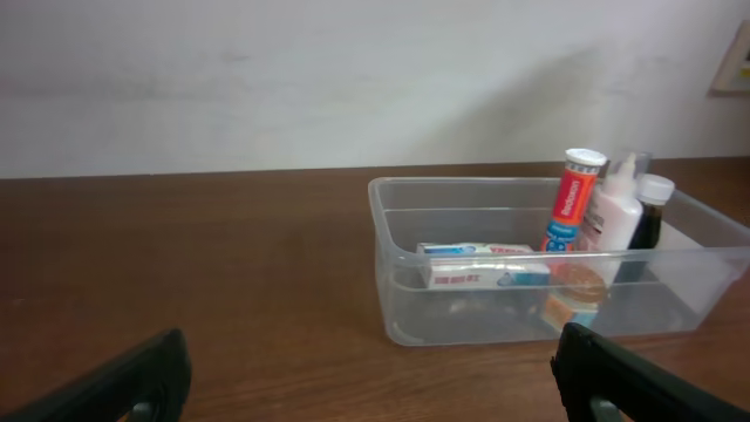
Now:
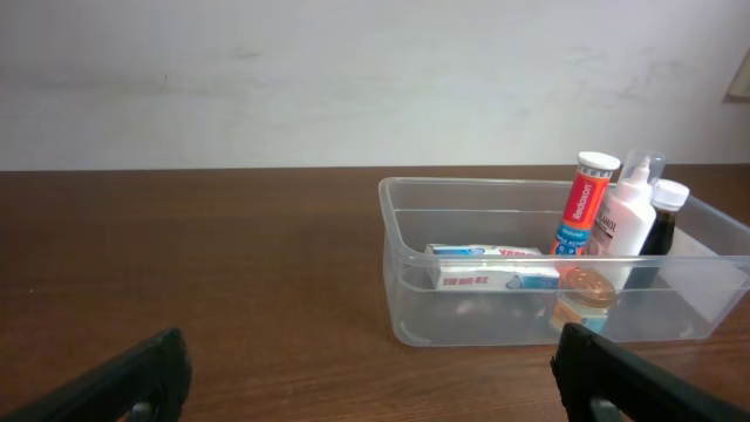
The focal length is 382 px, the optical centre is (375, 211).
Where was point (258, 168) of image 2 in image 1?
[248, 171]
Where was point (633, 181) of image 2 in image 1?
[619, 176]
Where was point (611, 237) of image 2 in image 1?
[599, 232]
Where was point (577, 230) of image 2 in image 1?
[566, 226]
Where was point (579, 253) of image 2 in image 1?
[569, 249]
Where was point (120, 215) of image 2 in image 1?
[108, 221]
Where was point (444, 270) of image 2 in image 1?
[435, 269]
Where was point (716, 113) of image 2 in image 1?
[700, 107]
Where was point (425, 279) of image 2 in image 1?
[417, 279]
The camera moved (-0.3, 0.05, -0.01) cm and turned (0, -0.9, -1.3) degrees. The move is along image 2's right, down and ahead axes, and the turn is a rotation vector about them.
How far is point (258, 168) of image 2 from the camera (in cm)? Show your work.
In image 1: (248, 171)
Lens distortion: small
Corrected for the turn = (248, 171) rotated by (0, 0.9, 1.3) degrees = (256, 168)
Disparity in x = 256 - 258 = -2 px, too small to triangulate
Depth by eye ≈ 61.3 cm
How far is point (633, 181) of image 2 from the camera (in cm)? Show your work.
In image 1: (619, 176)
Lens distortion: small
Corrected for the turn = (619, 176) rotated by (0, 0.9, 1.3) degrees = (628, 181)
Disparity in x = 628 - 633 = -5 px, too small to triangulate
Depth by eye ≈ 34.9 cm
